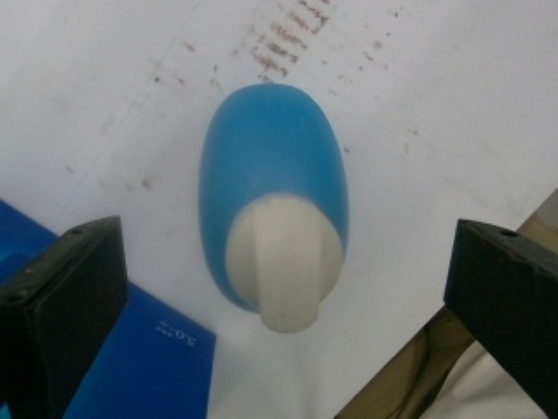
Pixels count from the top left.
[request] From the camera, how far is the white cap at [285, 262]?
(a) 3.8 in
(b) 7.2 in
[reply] (a)
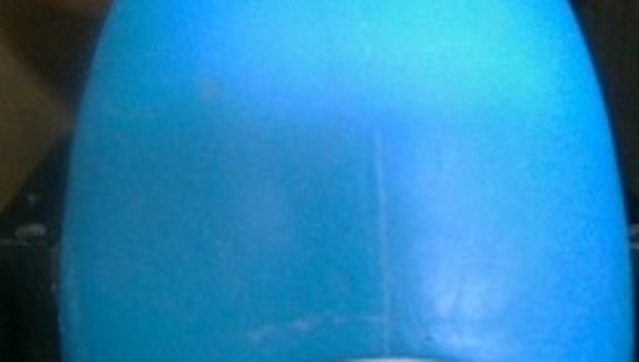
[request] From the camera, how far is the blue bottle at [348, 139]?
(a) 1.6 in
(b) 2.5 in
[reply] (b)
